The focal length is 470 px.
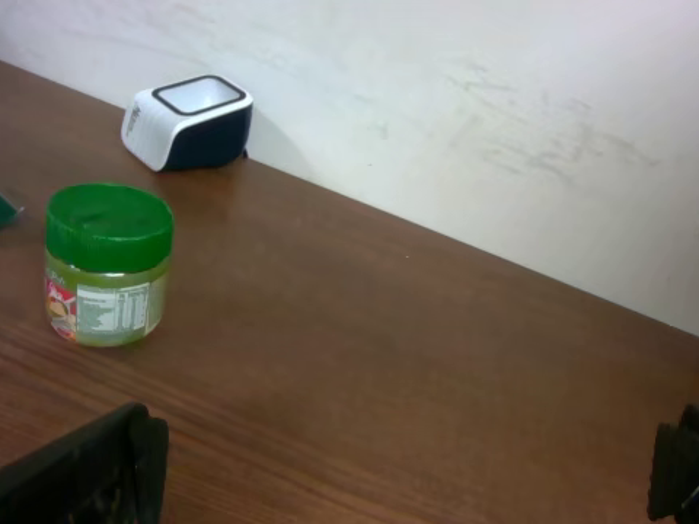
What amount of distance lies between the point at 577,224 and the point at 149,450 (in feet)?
1.983

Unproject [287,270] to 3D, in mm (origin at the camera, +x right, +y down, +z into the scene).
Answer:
(-56, 8, 447)

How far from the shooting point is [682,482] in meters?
0.079

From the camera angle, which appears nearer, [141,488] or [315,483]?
[141,488]

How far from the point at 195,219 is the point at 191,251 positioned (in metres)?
0.058

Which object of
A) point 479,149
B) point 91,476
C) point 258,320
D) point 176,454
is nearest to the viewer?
point 91,476

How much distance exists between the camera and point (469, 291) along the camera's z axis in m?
0.520

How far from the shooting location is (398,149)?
1.957 ft

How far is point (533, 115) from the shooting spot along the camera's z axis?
0.545 meters

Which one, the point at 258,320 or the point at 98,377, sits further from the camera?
the point at 258,320

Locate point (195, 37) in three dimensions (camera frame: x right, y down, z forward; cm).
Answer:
(-18.7, -27.6, 59.1)

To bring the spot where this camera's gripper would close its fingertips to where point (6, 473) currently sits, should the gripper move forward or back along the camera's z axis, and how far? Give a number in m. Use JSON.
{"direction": "back", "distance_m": 0.028}

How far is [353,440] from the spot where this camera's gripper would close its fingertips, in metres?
0.225

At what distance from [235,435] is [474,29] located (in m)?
0.481

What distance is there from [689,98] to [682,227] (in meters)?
0.159

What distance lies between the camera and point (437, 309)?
470 mm

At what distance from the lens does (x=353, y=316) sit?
1.363ft

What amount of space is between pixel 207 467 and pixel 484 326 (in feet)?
0.983

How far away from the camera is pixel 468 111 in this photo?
558 millimetres

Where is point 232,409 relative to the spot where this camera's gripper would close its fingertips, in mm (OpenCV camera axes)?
(-79, 57, 203)

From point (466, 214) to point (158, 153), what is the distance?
37.4cm

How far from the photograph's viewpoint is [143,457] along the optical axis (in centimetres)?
8.8

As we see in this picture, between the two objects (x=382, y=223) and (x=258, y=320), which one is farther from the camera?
(x=382, y=223)

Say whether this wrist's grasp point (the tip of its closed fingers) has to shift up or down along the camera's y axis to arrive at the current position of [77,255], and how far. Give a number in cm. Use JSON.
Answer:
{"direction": "up", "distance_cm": 3.8}

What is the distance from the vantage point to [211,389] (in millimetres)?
306

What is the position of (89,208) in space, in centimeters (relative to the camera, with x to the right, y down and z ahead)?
(-14.8, -3.0, 28.2)

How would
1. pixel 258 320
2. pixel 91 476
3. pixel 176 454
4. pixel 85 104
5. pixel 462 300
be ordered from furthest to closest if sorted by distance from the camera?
pixel 85 104
pixel 462 300
pixel 258 320
pixel 176 454
pixel 91 476
